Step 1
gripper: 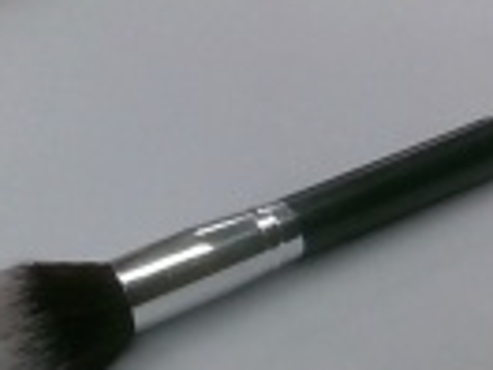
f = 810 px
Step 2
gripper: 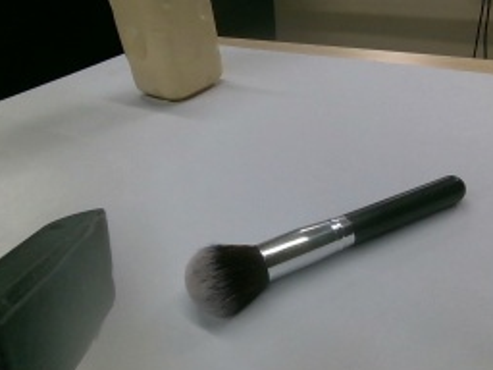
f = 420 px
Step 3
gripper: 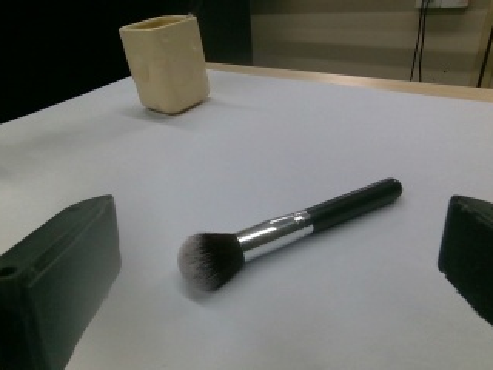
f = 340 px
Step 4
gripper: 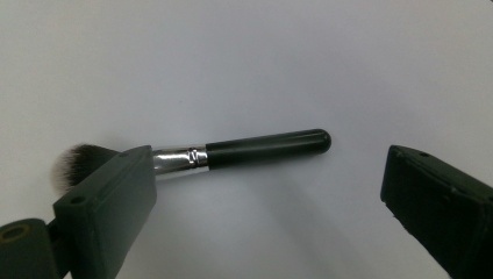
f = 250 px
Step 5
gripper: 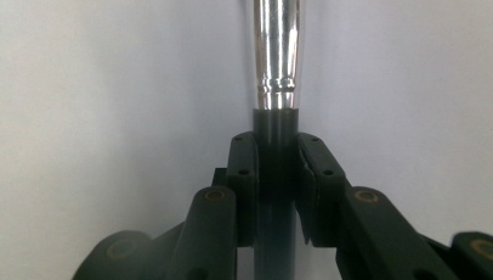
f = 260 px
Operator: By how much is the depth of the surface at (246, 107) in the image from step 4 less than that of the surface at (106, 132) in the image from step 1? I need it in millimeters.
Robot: 106 millimetres
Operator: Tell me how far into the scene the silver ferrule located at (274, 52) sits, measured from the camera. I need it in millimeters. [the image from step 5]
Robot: 77 millimetres
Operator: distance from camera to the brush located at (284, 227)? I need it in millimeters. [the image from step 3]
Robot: 216 millimetres
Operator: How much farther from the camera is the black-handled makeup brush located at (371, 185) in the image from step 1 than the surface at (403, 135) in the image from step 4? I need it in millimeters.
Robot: 54 millimetres
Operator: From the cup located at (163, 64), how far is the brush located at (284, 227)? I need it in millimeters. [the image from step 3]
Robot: 286 millimetres
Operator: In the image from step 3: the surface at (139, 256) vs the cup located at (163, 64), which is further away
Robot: the cup located at (163, 64)
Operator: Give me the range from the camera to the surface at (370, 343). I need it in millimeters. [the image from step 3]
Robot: 163 millimetres
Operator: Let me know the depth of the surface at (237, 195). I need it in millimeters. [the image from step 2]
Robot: 285 millimetres
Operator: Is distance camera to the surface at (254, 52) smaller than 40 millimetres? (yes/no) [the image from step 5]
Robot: no
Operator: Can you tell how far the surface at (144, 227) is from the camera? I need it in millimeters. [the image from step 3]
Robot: 260 millimetres
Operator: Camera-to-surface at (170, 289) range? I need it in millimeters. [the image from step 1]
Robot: 204 millimetres
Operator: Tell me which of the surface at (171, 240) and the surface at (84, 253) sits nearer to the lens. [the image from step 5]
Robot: the surface at (171, 240)
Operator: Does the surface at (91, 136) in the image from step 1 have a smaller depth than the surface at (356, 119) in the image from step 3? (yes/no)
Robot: yes
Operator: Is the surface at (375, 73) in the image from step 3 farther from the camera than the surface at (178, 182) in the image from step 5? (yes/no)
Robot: yes
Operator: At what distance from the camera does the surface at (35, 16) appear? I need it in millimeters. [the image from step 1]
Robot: 363 millimetres
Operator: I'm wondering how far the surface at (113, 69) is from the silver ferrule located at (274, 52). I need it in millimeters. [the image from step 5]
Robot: 75 millimetres
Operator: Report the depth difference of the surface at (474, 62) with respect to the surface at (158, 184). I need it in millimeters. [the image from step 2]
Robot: 156 millimetres
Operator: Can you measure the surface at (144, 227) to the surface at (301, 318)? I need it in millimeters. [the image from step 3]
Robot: 141 millimetres
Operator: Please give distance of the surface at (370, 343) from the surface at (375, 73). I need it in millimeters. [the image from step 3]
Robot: 1501 millimetres
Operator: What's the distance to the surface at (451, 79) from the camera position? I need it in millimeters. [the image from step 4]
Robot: 192 millimetres
